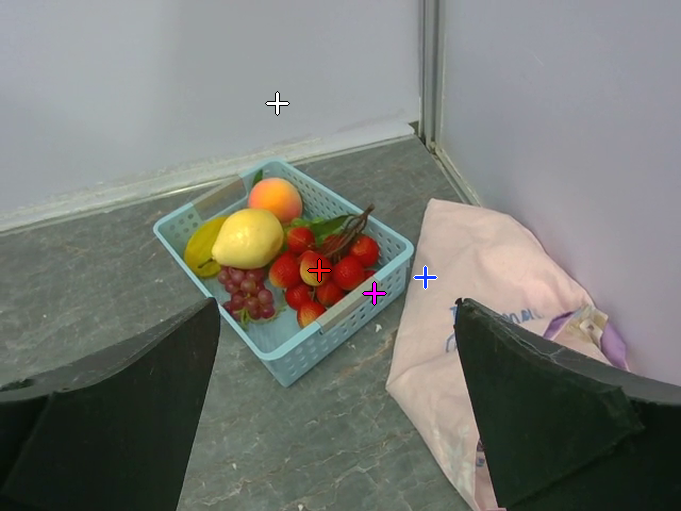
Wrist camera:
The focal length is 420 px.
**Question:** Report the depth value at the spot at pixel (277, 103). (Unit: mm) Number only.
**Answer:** 724

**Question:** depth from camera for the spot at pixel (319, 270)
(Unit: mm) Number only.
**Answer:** 471

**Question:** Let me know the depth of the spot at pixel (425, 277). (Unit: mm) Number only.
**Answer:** 502

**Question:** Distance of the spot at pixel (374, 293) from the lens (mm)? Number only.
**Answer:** 466

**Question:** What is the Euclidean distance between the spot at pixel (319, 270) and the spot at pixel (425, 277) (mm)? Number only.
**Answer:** 130

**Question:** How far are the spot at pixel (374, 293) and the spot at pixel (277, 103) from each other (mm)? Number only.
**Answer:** 428

